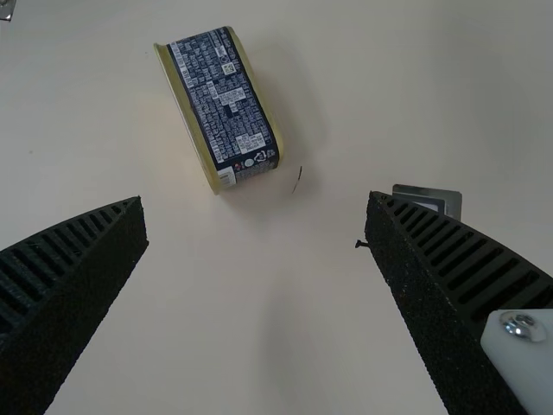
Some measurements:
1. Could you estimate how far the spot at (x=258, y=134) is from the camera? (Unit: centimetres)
Estimated at 20.3 centimetres.
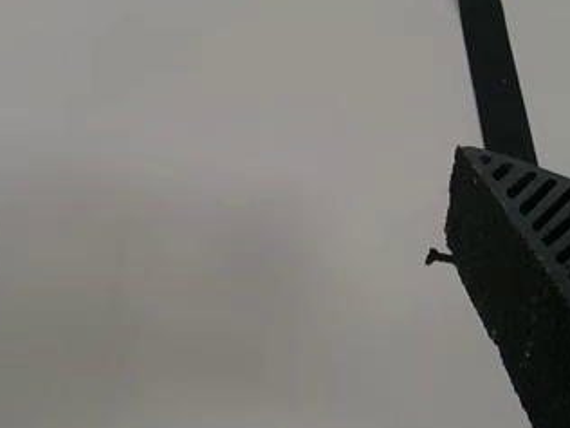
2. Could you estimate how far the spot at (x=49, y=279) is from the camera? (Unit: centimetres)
Estimated at 30.2 centimetres.
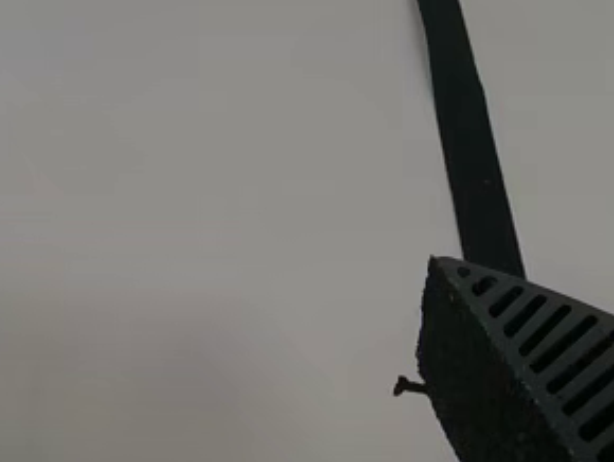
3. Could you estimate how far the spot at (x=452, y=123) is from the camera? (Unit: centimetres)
Estimated at 40.9 centimetres.
